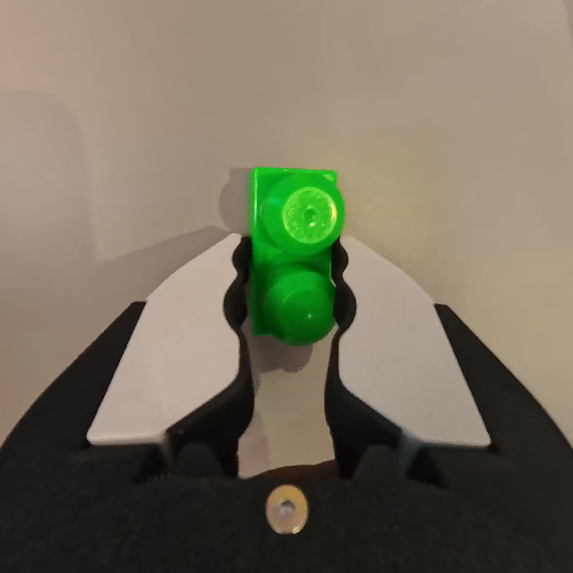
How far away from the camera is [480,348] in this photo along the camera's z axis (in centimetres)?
8.0

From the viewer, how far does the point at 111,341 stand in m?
0.083

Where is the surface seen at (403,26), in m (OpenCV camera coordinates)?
(0.047, -0.106, 0.136)

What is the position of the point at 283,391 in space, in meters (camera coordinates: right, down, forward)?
(-0.001, 0.048, 0.168)

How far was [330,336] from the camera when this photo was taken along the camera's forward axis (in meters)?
0.166

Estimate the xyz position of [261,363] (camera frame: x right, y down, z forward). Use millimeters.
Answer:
(-11, 34, 162)

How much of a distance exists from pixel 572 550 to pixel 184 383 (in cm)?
6.6

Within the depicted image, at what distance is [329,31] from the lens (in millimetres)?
131

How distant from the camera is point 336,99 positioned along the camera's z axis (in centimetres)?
13.9

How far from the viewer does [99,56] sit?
0.120 metres

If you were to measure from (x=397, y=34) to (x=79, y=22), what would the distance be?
0.119 meters

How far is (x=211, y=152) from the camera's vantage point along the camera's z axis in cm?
13.5

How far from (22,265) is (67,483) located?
0.106 metres

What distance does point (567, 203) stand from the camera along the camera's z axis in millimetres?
171

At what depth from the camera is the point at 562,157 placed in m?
0.164
